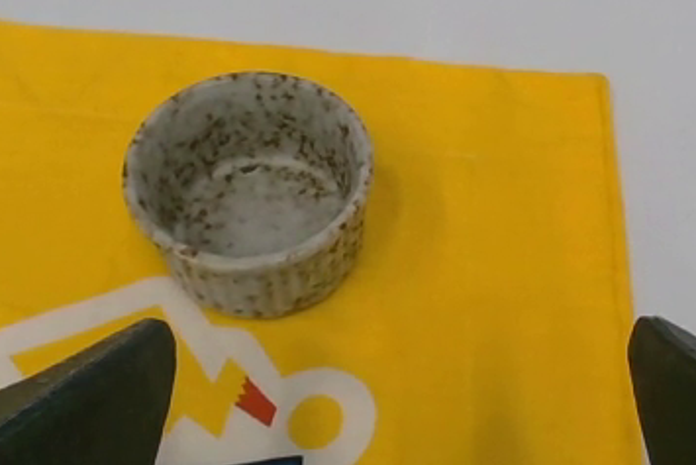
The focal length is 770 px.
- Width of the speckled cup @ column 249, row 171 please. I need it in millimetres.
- 69 millimetres
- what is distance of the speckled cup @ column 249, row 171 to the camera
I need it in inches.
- 10.3 inches
